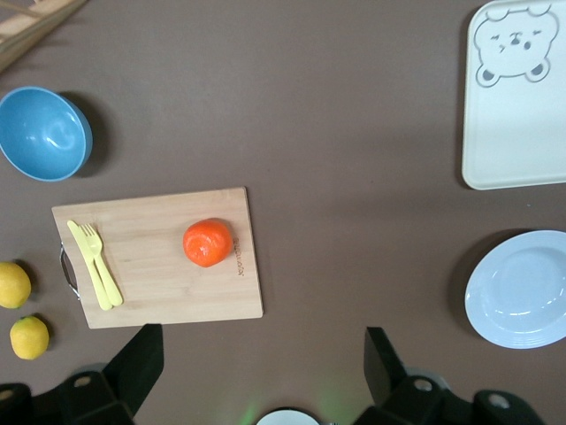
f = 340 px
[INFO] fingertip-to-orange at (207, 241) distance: 14 inches
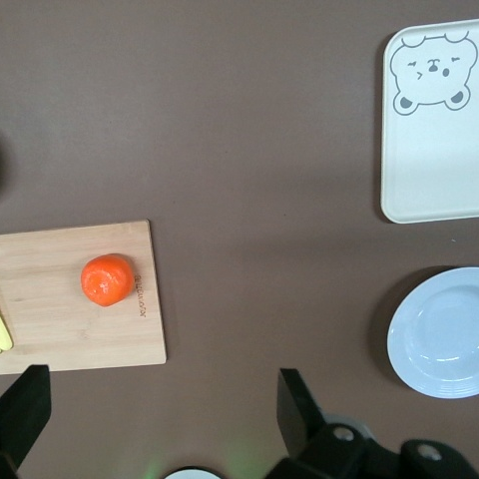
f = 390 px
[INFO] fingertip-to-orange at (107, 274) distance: 15 inches
